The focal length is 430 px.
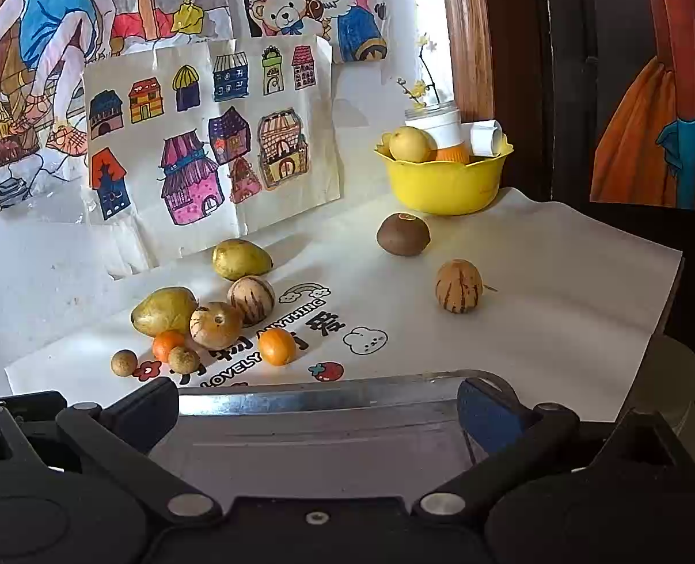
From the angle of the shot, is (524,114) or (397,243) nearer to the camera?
(397,243)

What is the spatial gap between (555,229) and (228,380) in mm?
477

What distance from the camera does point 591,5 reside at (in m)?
0.626

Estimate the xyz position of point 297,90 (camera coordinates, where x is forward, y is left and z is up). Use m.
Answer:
(0.553, 0.066, 0.266)

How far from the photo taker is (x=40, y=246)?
396 mm

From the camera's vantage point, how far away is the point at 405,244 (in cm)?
52.3

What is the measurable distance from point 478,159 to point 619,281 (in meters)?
0.289

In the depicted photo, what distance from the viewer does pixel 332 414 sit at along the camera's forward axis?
33.1 cm

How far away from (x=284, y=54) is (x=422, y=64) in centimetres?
27.2

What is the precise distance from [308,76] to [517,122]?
396 millimetres

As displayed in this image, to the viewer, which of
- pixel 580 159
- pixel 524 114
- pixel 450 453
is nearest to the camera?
pixel 450 453

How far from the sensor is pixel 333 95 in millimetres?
602

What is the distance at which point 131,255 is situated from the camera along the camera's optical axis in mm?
461

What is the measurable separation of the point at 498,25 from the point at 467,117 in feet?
0.579

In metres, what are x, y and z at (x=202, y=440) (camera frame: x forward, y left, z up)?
(0.310, 0.112, -0.125)

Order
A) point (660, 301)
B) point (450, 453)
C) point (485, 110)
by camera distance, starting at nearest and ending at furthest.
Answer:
point (450, 453) < point (660, 301) < point (485, 110)

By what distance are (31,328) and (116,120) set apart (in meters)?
0.267

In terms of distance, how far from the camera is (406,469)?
0.912ft

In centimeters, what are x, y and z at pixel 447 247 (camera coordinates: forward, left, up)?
(55.0, -13.0, 4.4)

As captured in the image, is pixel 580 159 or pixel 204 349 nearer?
pixel 204 349

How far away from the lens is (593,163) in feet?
2.632

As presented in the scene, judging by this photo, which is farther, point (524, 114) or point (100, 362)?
point (524, 114)

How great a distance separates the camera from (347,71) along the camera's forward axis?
1.979 feet
